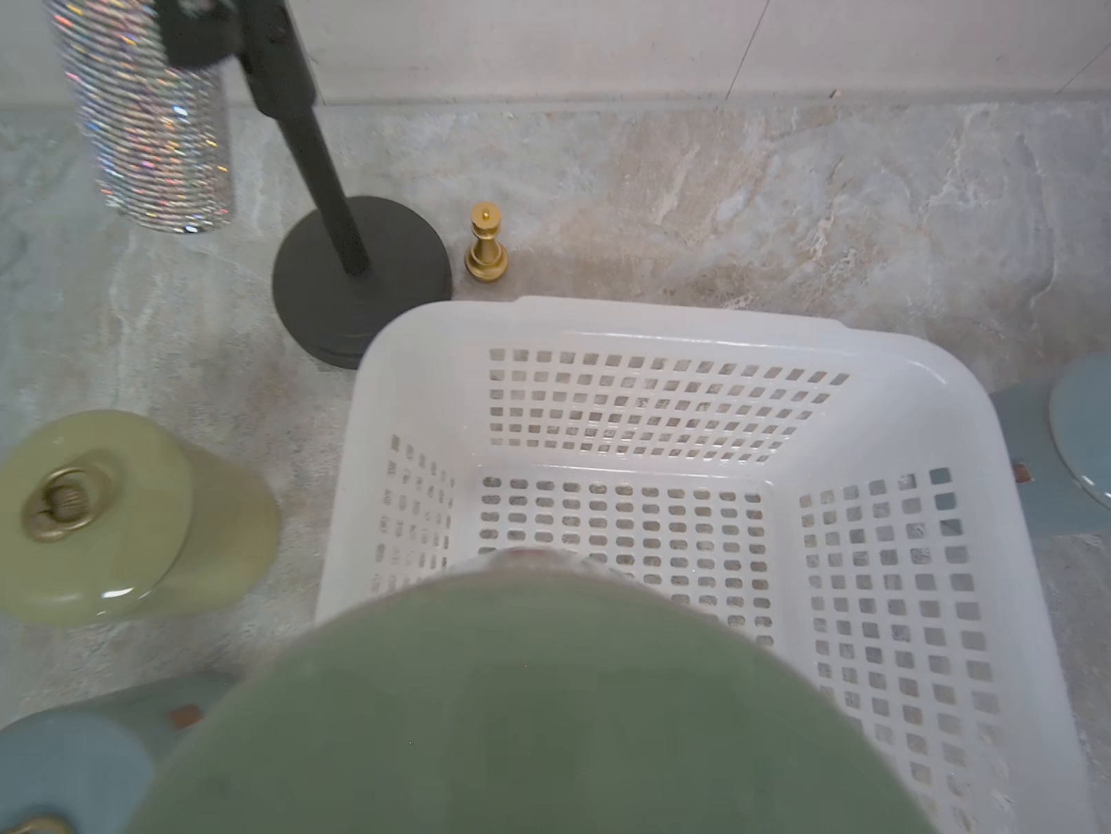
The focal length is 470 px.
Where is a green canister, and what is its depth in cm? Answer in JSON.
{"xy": [119, 525], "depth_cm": 17.3}
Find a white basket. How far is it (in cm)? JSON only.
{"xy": [772, 461], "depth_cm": 27.3}
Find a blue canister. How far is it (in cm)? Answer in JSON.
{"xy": [60, 774], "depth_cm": 15.4}
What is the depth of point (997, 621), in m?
0.184
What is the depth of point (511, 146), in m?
0.335
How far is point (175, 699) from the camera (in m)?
0.197
